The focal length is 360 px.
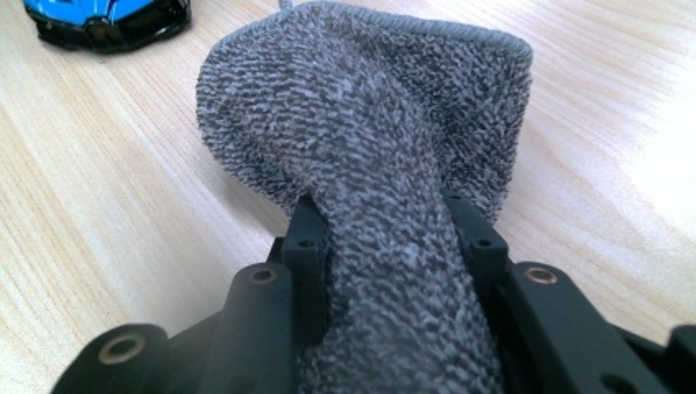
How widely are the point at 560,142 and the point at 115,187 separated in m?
0.165

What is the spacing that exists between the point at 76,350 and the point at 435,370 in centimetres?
9.8

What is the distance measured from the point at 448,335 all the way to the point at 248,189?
0.230 feet

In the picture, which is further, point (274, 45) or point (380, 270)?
point (274, 45)

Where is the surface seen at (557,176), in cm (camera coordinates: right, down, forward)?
(7.6, -0.7, 12.9)

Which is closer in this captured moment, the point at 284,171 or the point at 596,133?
the point at 284,171

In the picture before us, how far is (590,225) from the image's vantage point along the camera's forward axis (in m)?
0.119

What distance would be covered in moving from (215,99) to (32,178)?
82mm

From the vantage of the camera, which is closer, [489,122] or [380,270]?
[380,270]

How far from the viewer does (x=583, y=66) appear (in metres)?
0.160

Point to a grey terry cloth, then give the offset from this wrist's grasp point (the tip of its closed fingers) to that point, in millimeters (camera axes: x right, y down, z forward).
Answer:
(370,105), offset (-3, -29, -23)

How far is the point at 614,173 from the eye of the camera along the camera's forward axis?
0.427 ft

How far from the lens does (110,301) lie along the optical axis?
0.105 m

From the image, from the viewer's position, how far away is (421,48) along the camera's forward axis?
0.324 ft

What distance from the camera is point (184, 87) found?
0.489 feet

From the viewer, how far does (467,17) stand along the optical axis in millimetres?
177

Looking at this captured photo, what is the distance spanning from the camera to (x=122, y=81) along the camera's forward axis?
0.151 metres

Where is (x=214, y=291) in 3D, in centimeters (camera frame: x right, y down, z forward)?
(-4.0, 2.8, 10.7)
